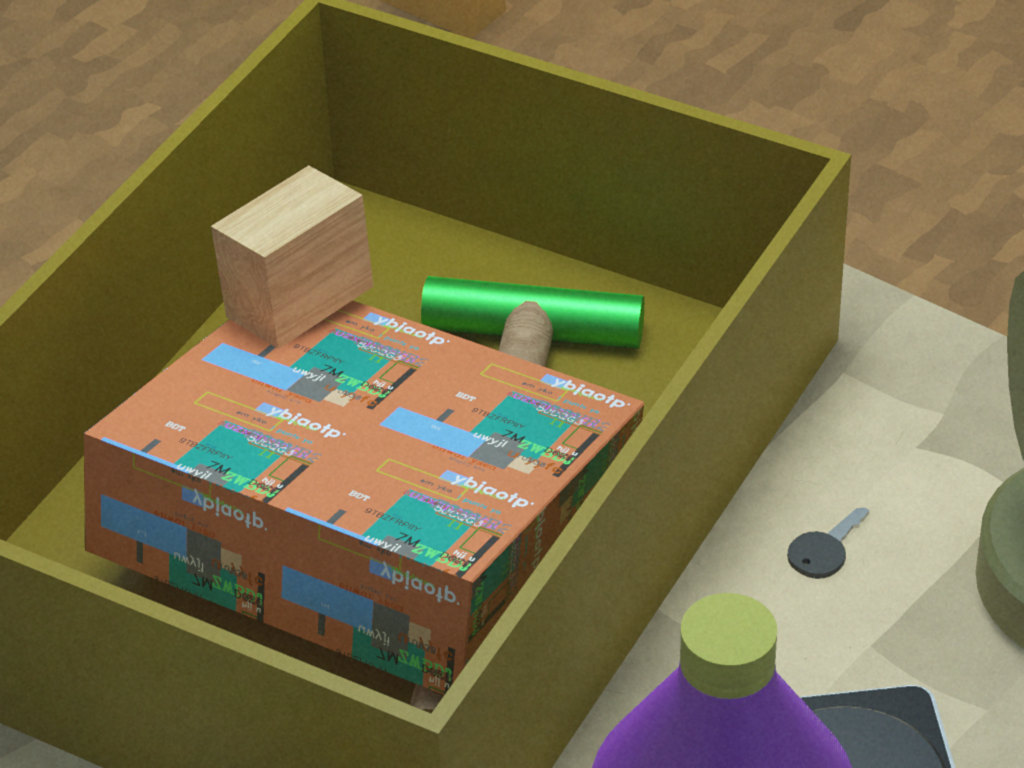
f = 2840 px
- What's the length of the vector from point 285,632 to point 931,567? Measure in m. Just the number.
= 0.30
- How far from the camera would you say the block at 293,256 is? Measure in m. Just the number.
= 1.31
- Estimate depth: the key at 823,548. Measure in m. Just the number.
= 1.33
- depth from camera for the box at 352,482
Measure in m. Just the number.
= 1.24
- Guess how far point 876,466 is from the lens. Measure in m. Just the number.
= 1.37
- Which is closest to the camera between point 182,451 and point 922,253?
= point 182,451
